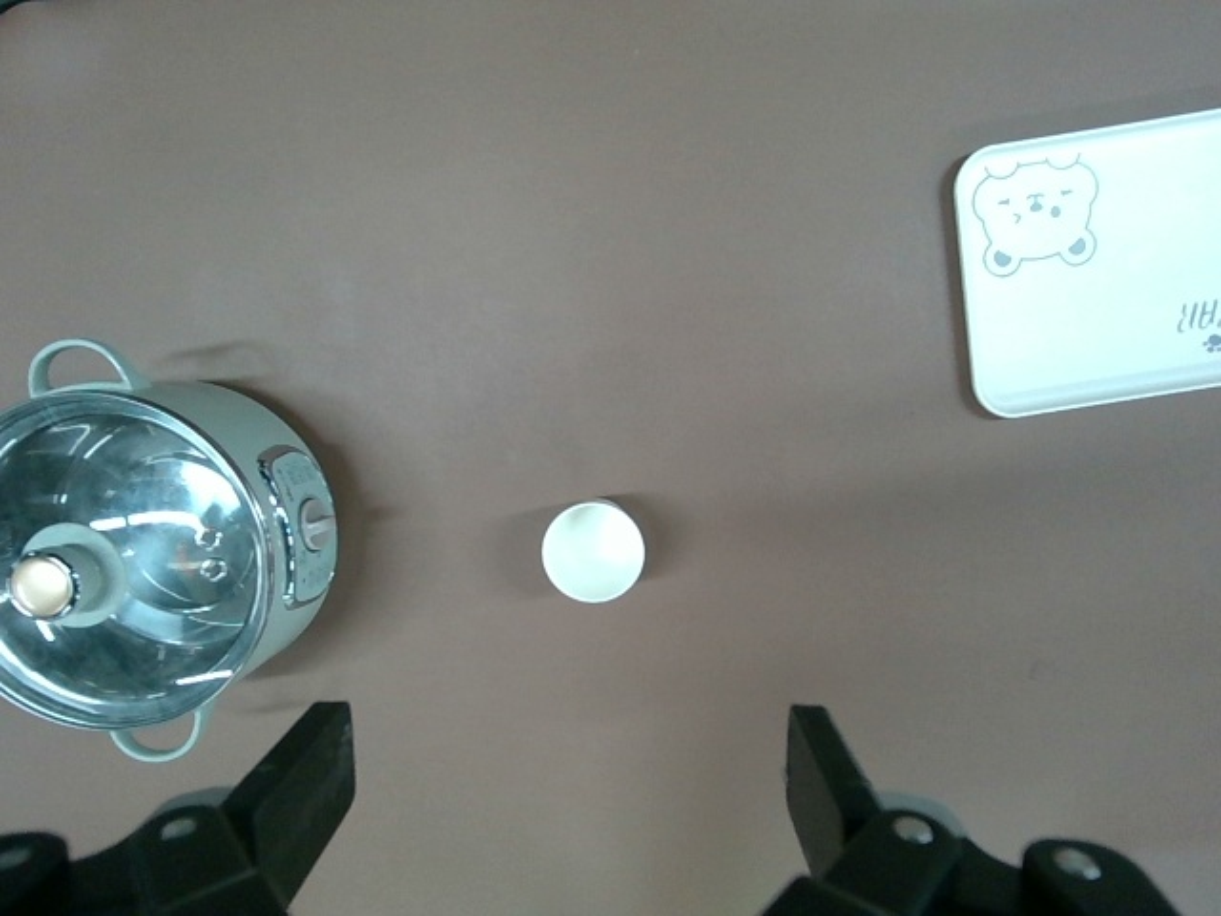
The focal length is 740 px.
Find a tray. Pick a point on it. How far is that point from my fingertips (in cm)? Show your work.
Where the fingertips would meet: pixel (570, 746), depth ≈ 16.4 cm
Tray: pixel (1128, 363), depth ≈ 61.8 cm
Ahead = object depth − fingertip depth = 61.8 − 16.4 = 45.4 cm
Right of the fingertips ≈ 44.2 cm
Down from the fingertips ≈ -14.9 cm
Total distance = √(ahead² + right² + down²) = √(45.4² + 44.2² + (-14.9)²) = 65.1 cm
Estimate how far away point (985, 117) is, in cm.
59.9
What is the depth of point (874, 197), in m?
0.607
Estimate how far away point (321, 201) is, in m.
0.611
